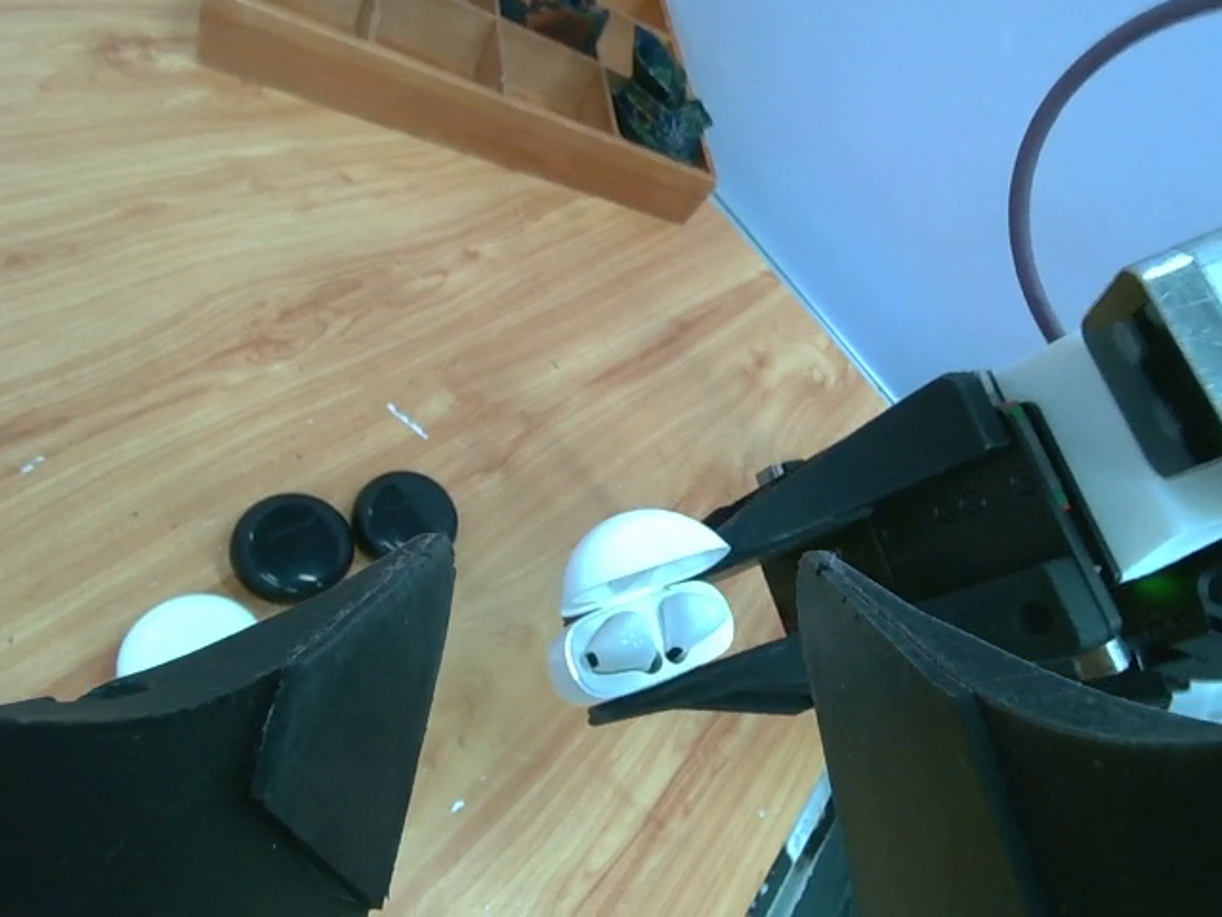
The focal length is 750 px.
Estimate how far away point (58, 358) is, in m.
0.312
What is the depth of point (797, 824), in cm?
39.6
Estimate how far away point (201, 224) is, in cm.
37.7
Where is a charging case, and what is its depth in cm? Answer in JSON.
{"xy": [642, 621], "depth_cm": 17.7}
